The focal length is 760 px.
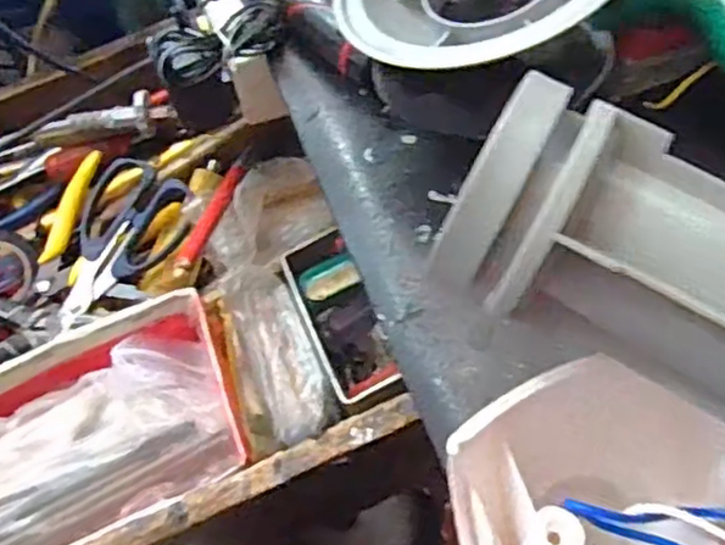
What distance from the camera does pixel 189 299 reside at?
48.0 cm

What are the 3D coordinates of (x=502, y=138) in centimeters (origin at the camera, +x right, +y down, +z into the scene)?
(3.5, -3.5, 18.9)

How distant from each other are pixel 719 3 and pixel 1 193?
1.703 feet

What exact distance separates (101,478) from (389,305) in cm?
20.2

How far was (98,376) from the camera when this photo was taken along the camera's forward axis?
18.72 inches

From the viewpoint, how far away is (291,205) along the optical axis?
0.536m

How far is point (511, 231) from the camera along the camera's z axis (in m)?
0.192

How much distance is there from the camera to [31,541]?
17.49 inches

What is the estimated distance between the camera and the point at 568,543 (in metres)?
0.223

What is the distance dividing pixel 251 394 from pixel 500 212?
31.4cm

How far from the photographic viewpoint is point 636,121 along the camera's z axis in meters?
0.206

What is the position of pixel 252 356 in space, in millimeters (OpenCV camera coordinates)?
(-67, 46, 474)

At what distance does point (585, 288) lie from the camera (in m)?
0.204

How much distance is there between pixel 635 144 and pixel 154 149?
448mm

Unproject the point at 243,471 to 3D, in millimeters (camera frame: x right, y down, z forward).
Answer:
(-64, 99, 424)

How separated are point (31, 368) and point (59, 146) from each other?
197 mm

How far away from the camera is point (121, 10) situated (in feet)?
2.127
